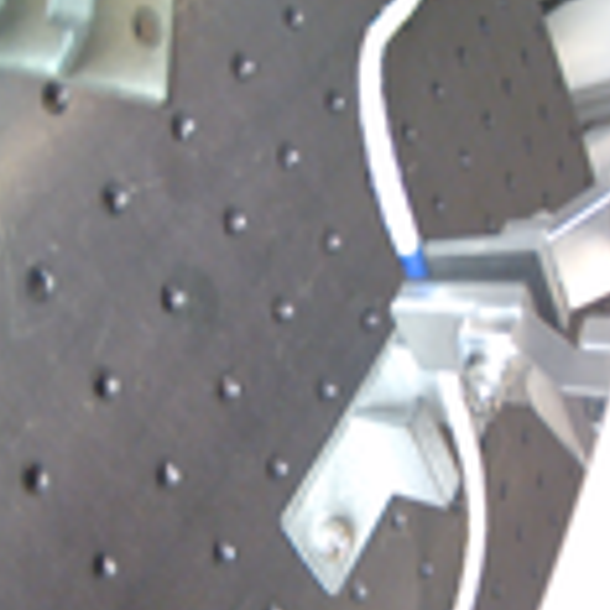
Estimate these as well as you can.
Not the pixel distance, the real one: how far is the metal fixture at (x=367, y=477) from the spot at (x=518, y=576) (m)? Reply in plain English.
Measured point to point, the metal fixture at (x=367, y=477) and the spot at (x=518, y=576) are 0.118 m apart.
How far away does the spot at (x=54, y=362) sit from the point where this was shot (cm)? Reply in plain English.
The camera is separated from the spot at (x=54, y=362) by 13.0 cm.
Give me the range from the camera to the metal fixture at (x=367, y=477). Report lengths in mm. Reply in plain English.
From the lens, the metal fixture at (x=367, y=477) is about 183 mm away.
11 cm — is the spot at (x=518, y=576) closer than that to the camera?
no
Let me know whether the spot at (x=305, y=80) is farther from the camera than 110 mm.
yes
